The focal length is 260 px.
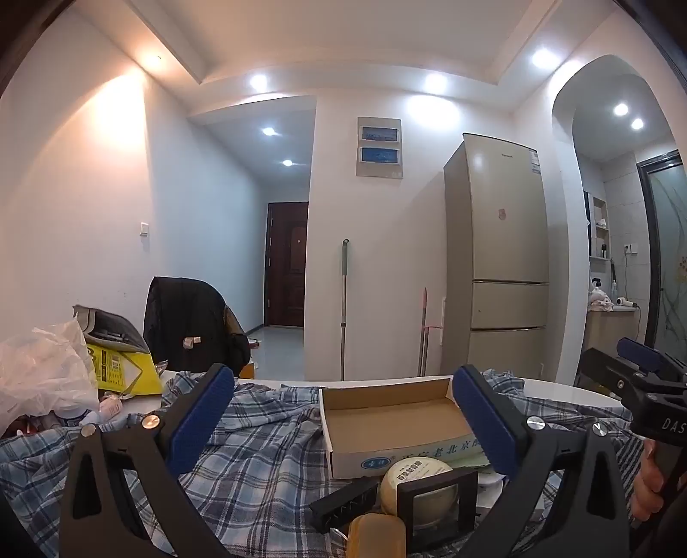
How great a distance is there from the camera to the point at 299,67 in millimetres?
1405

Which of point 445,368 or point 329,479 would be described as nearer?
point 329,479

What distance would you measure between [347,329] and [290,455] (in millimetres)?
1464

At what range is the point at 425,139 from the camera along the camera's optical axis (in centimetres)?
165.1

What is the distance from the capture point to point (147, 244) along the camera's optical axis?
1606mm

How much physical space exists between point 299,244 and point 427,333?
3.276 meters

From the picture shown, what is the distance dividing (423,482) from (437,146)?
79.35 inches

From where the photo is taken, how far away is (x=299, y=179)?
393.9cm

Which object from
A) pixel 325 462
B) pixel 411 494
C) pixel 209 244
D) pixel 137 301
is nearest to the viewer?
pixel 411 494

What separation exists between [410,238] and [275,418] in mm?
1538

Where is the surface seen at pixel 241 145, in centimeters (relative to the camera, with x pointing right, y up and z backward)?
(-121.8, 172.9, -264.7)

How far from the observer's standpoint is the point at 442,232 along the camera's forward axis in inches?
66.01

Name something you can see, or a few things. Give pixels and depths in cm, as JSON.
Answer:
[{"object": "yellow bag", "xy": [125, 369], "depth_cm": 37.3}, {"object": "fridge", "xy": [503, 258], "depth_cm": 118.3}, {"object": "round cream tin", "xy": [419, 474], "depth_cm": 19.2}, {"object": "open cardboard tray box", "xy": [391, 423], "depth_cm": 36.1}, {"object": "mop", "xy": [344, 306], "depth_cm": 172.3}, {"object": "black jacket", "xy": [193, 326], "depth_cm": 127.3}]

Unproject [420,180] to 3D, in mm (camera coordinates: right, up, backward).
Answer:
(534, 763, -1670)

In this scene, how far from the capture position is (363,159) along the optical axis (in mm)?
1687

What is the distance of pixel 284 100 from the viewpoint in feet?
5.678

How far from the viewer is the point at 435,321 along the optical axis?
1.694 meters

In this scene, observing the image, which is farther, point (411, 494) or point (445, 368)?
point (445, 368)
